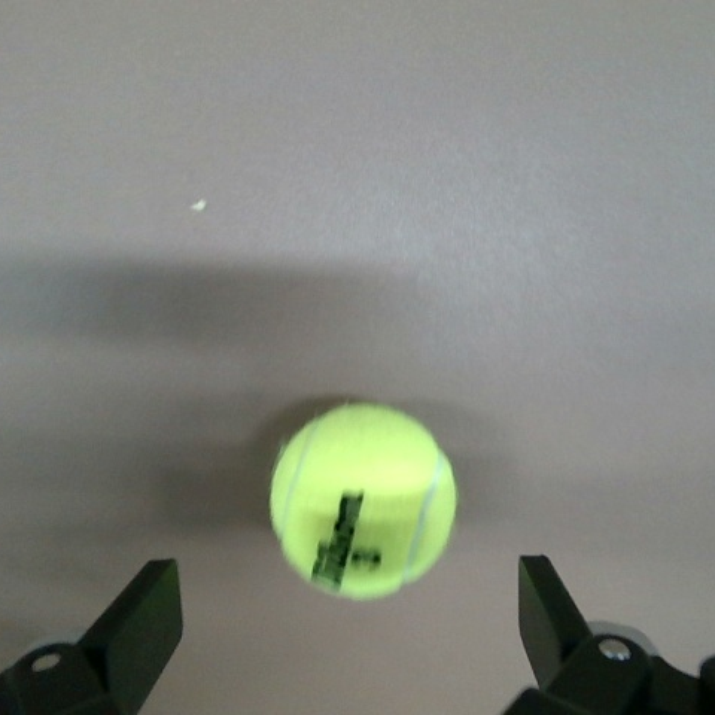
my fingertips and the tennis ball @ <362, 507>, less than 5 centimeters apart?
yes
